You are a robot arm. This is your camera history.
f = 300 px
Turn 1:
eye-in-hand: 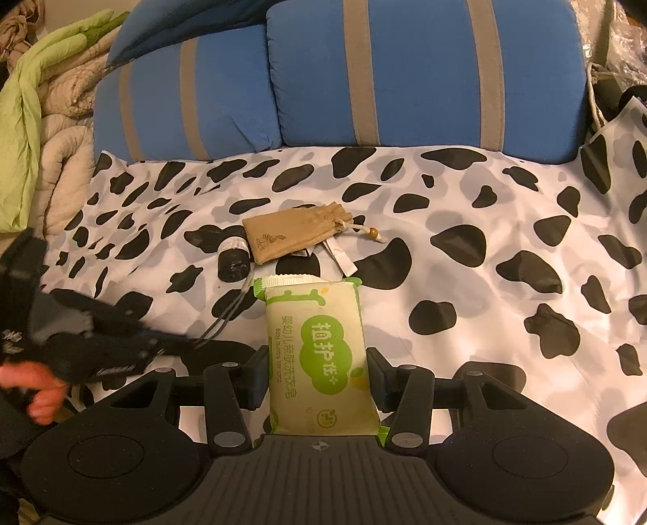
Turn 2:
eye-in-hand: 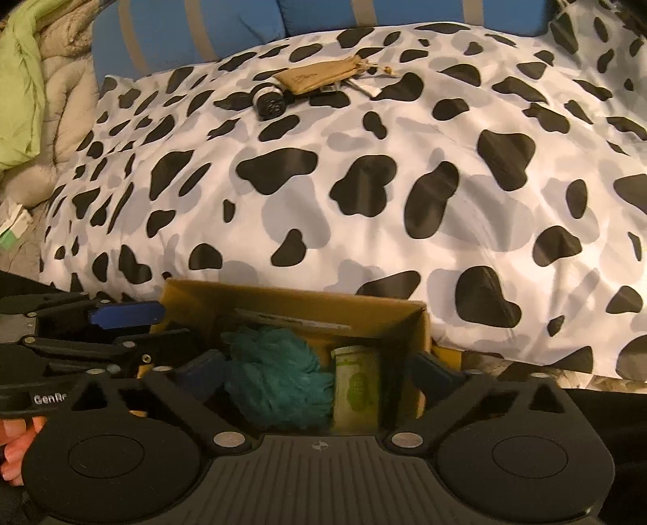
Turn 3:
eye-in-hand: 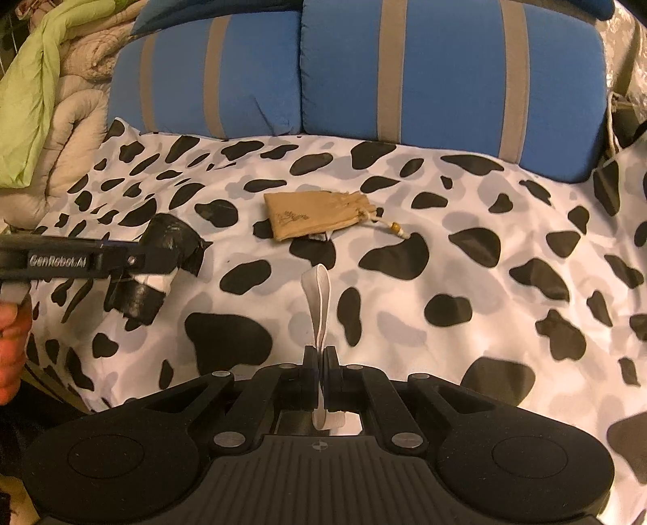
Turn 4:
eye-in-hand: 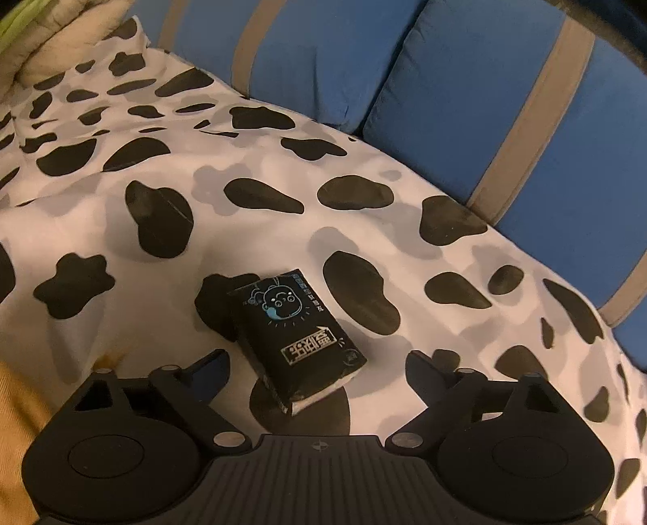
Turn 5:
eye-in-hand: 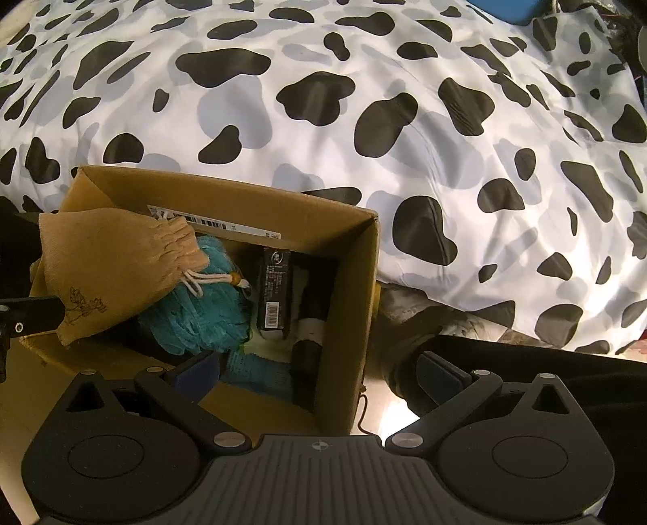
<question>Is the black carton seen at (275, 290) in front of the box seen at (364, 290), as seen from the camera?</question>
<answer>No</answer>
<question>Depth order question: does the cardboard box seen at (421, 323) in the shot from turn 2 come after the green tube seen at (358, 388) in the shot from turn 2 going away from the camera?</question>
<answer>No</answer>
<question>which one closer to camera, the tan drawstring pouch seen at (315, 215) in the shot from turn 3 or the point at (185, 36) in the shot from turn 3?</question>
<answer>The nearer to the camera, of the tan drawstring pouch seen at (315, 215) in the shot from turn 3 and the point at (185, 36) in the shot from turn 3, is the tan drawstring pouch seen at (315, 215) in the shot from turn 3.</answer>
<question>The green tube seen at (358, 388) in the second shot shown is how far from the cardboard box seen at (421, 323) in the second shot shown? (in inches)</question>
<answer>Between the cardboard box seen at (421, 323) in the second shot shown and the green tube seen at (358, 388) in the second shot shown, the distance is 4.3 inches.</answer>
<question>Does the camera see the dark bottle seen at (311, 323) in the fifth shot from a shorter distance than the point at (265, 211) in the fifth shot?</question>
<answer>No</answer>
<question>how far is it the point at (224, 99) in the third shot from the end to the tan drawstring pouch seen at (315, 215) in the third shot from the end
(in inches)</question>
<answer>The straight-line distance between the point at (224, 99) in the third shot from the end and the tan drawstring pouch seen at (315, 215) in the third shot from the end is 16.7 inches.</answer>
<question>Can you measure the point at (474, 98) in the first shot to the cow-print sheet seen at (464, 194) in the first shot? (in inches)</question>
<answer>Measured in 3D, the distance from the point at (474, 98) in the first shot to the cow-print sheet seen at (464, 194) in the first shot is 7.0 inches.</answer>
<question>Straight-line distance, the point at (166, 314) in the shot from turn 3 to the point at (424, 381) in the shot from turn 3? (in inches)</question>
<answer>The segment joining the point at (166, 314) in the shot from turn 3 and the point at (424, 381) in the shot from turn 3 has a length of 12.3 inches.</answer>
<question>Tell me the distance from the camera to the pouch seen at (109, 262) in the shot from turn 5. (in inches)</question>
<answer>The camera sees the pouch seen at (109, 262) in the shot from turn 5 at a depth of 7.1 inches.</answer>
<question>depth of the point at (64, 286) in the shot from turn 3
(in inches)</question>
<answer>In camera coordinates, the point at (64, 286) in the shot from turn 3 has a depth of 14.9 inches.</answer>
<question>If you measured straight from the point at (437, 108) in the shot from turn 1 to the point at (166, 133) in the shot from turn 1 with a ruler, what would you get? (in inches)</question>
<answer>The straight-line distance between the point at (437, 108) in the shot from turn 1 and the point at (166, 133) in the shot from turn 1 is 23.4 inches.</answer>
